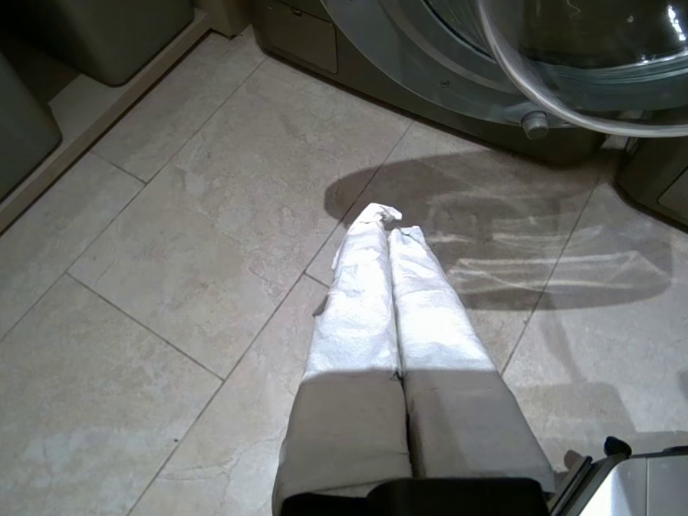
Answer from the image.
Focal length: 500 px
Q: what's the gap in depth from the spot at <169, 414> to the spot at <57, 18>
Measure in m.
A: That's about 0.115 m.
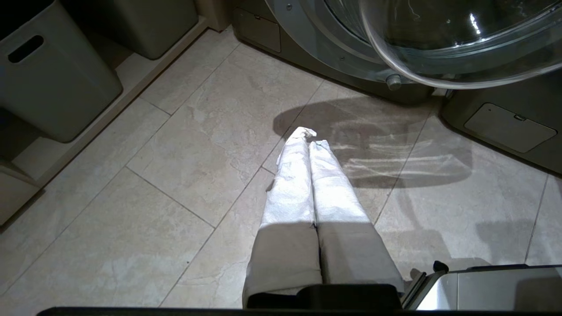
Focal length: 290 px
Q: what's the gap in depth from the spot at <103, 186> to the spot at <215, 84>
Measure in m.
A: That's about 0.143 m.
